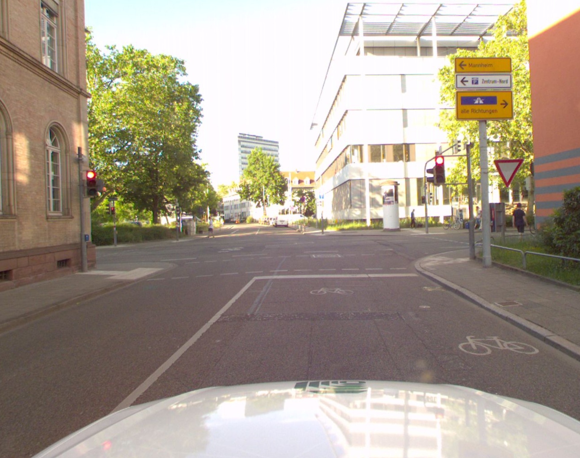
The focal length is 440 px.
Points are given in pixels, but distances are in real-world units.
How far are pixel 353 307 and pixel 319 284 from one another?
2663mm

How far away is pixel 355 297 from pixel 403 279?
8.89ft

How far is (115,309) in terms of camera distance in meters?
8.67

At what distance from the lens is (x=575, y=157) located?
13.9m

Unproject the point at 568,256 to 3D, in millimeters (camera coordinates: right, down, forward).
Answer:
(5834, 569, 8655)

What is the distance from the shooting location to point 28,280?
38.7 ft

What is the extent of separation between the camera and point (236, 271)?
13.1 meters

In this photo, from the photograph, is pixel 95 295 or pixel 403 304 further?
pixel 95 295

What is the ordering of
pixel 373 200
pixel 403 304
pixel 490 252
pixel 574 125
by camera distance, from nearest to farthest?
pixel 403 304
pixel 490 252
pixel 574 125
pixel 373 200

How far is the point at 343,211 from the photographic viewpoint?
5267cm

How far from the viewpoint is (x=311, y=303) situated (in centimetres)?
781

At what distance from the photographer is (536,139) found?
52.7 ft

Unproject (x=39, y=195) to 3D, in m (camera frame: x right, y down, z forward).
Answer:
(-6.80, -0.95, 12.63)

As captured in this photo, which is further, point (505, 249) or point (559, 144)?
point (559, 144)

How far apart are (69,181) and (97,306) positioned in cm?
675

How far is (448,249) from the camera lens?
1755 centimetres

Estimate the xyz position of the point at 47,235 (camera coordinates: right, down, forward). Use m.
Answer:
(-6.78, 0.15, 13.07)

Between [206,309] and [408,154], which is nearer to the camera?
[206,309]

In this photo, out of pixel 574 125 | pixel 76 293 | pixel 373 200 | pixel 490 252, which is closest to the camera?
pixel 76 293

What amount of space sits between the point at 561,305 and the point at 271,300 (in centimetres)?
485

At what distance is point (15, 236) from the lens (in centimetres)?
1153

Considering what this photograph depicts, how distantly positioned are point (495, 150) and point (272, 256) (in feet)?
103

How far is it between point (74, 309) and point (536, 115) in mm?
16523
